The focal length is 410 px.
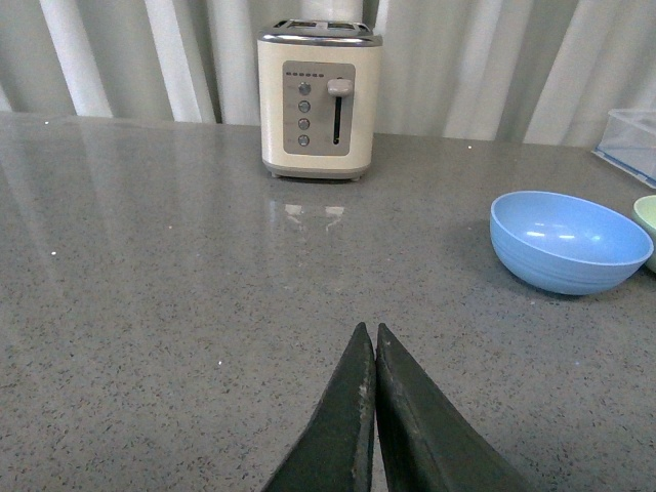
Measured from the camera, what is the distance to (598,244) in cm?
39.3

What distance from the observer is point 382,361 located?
0.083m

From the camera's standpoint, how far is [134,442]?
0.753ft

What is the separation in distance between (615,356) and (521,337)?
2.68 inches

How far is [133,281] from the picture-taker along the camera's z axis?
0.354 meters

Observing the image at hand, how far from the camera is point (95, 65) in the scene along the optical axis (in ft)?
2.429

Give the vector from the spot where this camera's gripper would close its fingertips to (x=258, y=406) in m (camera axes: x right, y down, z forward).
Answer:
(-0.052, 0.074, 0.152)

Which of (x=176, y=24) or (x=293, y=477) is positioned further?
(x=176, y=24)

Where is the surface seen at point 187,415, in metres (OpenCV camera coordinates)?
(-0.085, 0.099, 0.246)

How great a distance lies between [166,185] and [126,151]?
16.0cm

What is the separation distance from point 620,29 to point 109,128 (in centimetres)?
86.9

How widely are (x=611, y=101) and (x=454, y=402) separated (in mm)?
708

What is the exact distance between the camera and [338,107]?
0.489 metres

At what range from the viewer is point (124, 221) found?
1.447 feet

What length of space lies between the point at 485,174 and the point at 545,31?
0.283 meters

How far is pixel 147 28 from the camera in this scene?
28.21 inches

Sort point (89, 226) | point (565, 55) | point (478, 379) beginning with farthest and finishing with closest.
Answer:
point (565, 55)
point (89, 226)
point (478, 379)

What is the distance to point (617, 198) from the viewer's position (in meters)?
0.565

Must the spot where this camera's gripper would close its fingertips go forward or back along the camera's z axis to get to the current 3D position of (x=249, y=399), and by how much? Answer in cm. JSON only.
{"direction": "forward", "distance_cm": 15.6}

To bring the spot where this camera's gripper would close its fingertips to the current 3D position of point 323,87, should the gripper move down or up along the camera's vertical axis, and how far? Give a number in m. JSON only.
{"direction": "up", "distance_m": 0.214}

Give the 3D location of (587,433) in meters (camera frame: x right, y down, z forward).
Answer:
(0.160, 0.111, 0.249)

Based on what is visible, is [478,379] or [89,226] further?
[89,226]

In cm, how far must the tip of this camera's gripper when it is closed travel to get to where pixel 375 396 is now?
1.9

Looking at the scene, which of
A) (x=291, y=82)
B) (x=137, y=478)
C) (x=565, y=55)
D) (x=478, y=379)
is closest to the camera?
(x=137, y=478)

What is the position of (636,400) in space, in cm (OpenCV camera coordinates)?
(20.6, 9.9, 27.1)

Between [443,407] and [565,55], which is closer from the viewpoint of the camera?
[443,407]

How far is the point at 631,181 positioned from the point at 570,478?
0.570 meters
